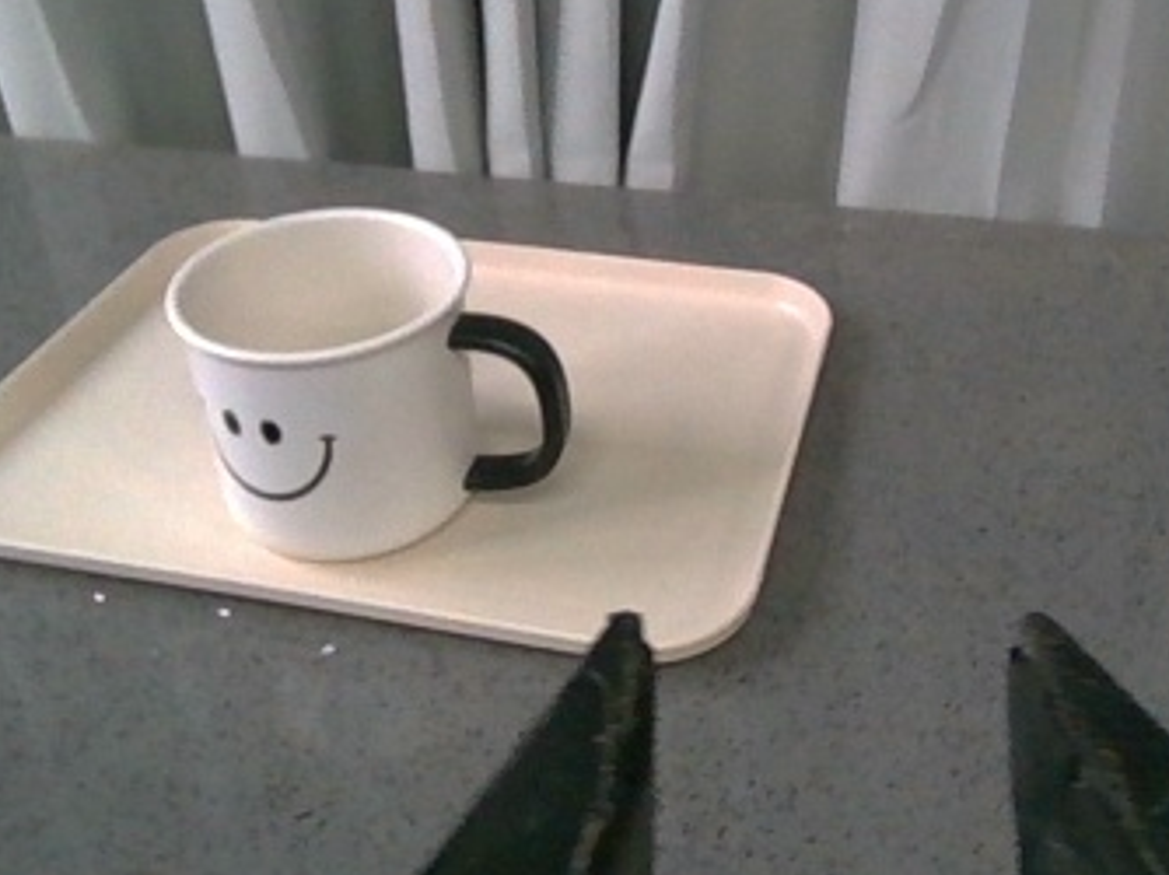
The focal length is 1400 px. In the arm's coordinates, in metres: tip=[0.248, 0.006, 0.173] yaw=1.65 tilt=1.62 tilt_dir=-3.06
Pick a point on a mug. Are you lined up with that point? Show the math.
Mug: at (334, 463)
Going straight down, the gripper lands: below the picture
Error right in the picture: about -0.132 m
Error up in the picture: about 0.289 m
Picture right, in the arm's axes = (cos(yaw), sin(yaw)) = (cos(1.65), sin(1.65)) = (-0.079, 0.997)
Picture up, in the arm's axes = (-sin(yaw), cos(yaw)) = (-0.997, -0.079)
Move = error right * picture right + error up * picture up = -0.132 * (-0.079, 0.997) + 0.289 * (-0.997, -0.079) = (-0.278, -0.154) m
Target = tip + move = (0.248, 0.006) + (-0.278, -0.154) = (-0.030, -0.148) m
Length of the move = sqrt((-0.278)^2 + (-0.154)^2) = 0.318 m
Lined up (within 0.02 m)? 0.318 >= 0.02, so no
